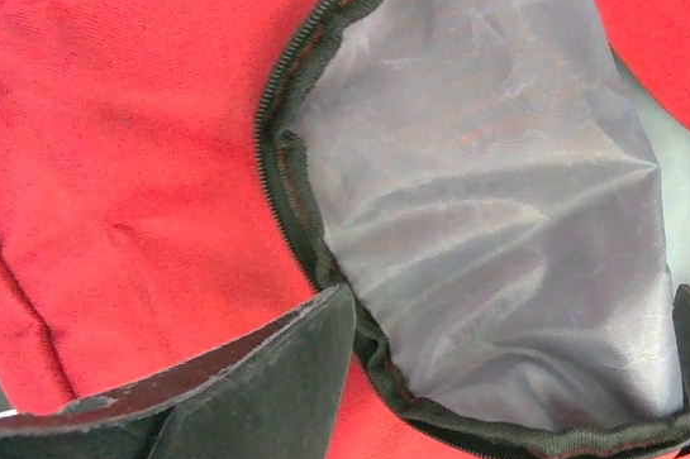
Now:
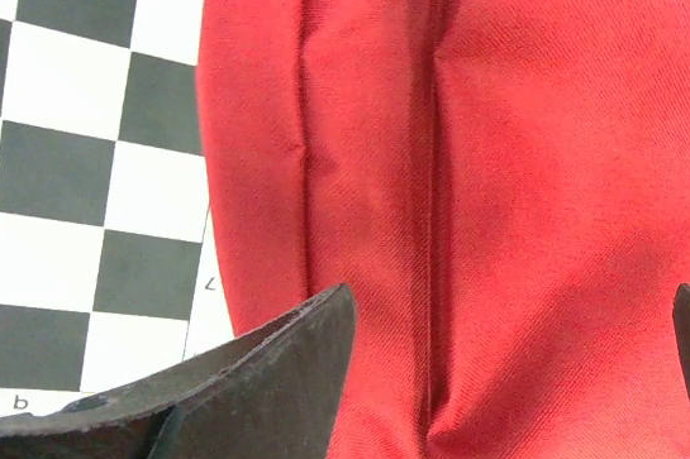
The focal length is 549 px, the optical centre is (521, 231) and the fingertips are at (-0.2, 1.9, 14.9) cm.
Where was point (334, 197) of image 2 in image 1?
[78, 350]
